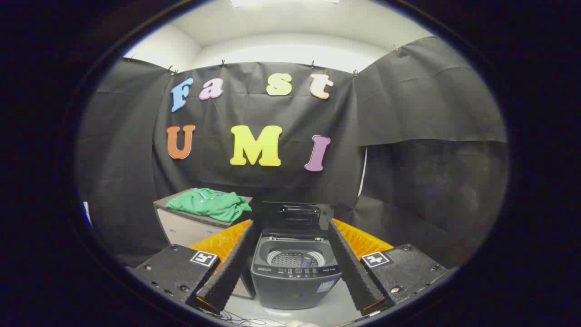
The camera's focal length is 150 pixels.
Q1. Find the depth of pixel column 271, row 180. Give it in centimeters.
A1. 99 centimeters

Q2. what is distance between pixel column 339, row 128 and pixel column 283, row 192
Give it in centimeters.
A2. 66 centimeters

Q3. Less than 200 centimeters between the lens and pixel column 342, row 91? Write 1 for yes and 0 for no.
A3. 1

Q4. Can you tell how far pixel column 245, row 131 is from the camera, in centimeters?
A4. 93 centimeters

